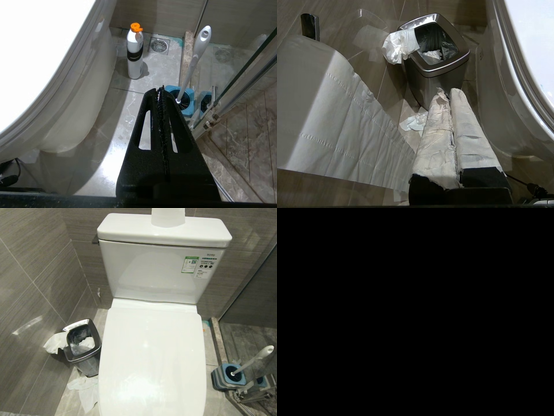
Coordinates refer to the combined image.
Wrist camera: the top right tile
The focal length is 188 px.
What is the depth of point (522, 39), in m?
0.37
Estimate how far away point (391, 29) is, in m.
0.58
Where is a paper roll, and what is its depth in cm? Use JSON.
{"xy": [303, 101], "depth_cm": 14.0}
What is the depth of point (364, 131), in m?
0.22
